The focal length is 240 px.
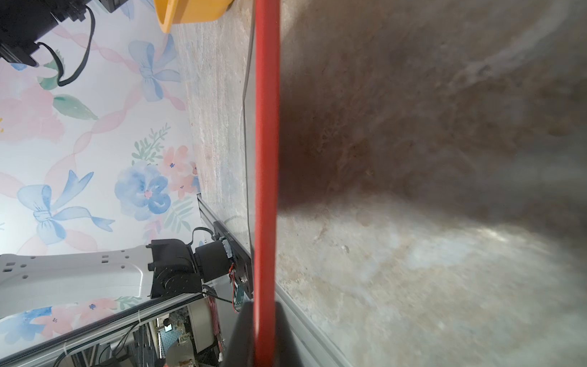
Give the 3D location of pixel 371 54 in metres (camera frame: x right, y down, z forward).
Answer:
(0.046, -0.072, 0.149)

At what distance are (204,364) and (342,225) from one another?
1.491 metres

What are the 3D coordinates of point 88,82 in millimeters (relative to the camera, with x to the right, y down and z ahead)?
(-535, -246, 569)

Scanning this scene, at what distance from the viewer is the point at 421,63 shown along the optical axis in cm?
12.8

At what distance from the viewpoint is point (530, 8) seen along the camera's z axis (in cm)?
9.5

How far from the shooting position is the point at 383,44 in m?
0.142

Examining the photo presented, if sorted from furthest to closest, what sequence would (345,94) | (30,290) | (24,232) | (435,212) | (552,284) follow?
1. (24,232)
2. (30,290)
3. (345,94)
4. (435,212)
5. (552,284)

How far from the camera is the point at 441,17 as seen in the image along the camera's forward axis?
4.58 inches

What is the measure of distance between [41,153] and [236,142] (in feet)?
1.863

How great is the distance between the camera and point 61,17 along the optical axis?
0.195 meters

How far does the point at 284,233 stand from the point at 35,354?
30.75 inches

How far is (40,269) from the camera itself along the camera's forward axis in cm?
28.9

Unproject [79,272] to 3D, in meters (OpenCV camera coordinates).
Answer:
(-0.298, 0.116, 0.307)

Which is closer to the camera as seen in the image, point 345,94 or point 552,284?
point 552,284

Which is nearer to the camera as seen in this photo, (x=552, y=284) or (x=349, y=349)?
(x=552, y=284)

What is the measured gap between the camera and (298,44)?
7.95 inches

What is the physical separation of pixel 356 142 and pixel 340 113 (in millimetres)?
23

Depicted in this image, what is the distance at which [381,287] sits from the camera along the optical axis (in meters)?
0.182

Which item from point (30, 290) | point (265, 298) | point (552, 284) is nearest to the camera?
point (265, 298)

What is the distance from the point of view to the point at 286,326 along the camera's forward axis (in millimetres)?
80

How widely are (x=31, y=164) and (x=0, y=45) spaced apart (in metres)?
0.533

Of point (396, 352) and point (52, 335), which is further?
point (52, 335)

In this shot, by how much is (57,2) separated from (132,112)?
0.505 metres
